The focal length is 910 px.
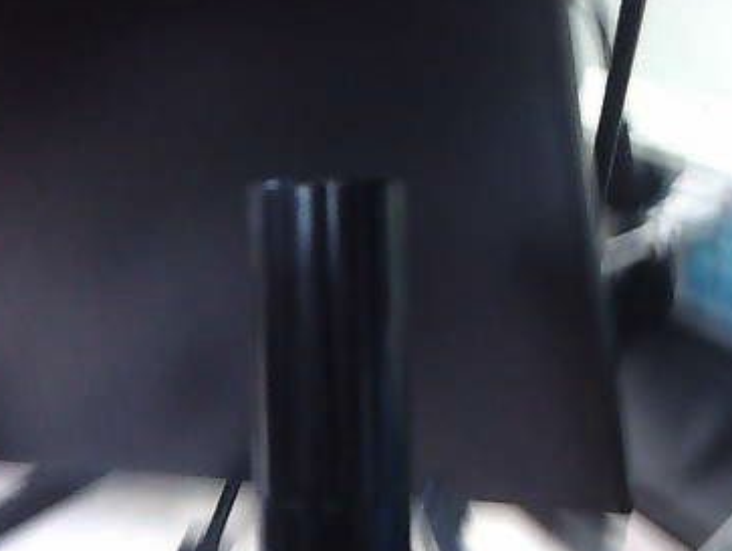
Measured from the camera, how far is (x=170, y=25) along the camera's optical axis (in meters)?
0.24

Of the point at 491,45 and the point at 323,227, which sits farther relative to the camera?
the point at 491,45

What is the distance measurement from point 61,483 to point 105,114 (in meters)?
0.26

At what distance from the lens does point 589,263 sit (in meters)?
0.24

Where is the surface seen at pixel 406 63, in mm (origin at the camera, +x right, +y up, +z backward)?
(10, 49, -219)

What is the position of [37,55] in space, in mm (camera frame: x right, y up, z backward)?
(-86, 57, -256)

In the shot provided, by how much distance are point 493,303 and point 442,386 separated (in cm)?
4.0

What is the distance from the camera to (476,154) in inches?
8.93

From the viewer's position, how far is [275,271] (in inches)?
3.17

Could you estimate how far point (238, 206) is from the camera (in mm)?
264

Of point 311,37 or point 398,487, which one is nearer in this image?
point 398,487

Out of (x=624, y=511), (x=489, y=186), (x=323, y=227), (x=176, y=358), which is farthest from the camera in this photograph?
(x=176, y=358)

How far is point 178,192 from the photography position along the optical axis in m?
0.27

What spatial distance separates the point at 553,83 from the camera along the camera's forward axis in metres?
0.21

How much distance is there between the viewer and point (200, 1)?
22.8 cm

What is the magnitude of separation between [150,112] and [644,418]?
0.26 metres

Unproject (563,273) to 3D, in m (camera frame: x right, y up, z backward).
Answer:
(0.052, 0.001, -0.239)

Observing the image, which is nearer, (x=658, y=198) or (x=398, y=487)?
(x=398, y=487)

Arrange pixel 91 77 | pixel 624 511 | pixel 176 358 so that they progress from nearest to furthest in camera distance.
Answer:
pixel 91 77
pixel 624 511
pixel 176 358

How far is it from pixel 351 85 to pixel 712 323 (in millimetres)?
273

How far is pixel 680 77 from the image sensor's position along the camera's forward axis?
436mm

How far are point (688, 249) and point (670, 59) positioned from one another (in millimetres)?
92

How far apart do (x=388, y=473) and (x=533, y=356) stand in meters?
0.18
